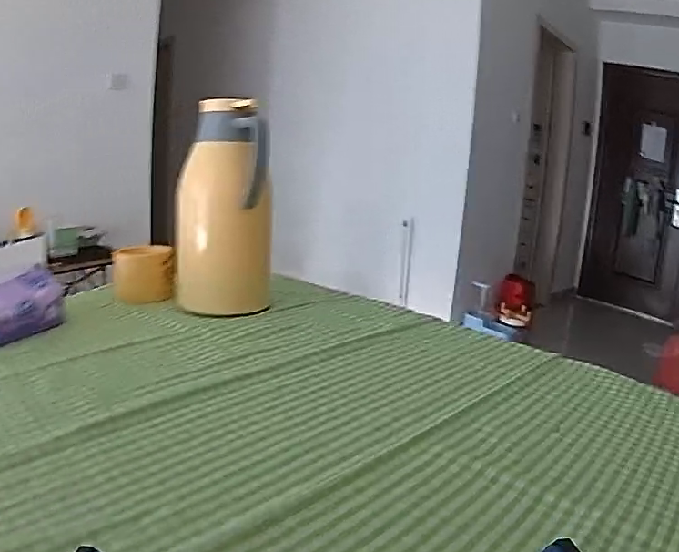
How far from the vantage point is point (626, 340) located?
3574 mm

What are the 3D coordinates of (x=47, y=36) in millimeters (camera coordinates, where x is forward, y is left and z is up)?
(2393, 1429, 1285)

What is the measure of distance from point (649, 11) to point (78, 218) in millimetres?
4463

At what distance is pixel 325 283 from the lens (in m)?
3.714

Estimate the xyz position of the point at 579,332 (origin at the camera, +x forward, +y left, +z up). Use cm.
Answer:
(363.8, -166.0, -33.9)

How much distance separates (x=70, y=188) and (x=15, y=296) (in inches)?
91.45

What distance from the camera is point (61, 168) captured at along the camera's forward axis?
8.611ft

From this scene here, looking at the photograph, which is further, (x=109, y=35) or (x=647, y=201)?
(x=647, y=201)

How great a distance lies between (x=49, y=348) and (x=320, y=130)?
3138mm

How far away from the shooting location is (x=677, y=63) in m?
3.964

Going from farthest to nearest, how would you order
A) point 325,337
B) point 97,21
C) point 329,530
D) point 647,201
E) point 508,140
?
point 647,201
point 508,140
point 97,21
point 325,337
point 329,530

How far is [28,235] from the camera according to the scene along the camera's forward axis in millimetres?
2326

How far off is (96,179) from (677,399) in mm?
2877

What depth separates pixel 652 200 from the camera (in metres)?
4.315

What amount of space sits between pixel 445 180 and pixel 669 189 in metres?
2.516

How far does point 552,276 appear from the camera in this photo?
435.3cm

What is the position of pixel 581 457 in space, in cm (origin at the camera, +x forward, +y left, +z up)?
(45.2, -21.9, -15.4)

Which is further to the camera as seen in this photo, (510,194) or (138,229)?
(510,194)

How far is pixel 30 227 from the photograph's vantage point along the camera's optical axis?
7.617 feet

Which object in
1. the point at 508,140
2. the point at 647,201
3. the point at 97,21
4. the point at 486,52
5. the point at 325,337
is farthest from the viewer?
the point at 647,201

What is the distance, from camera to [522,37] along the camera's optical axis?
320.9 centimetres

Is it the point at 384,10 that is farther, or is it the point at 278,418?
the point at 384,10

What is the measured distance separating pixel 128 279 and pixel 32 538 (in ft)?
1.896
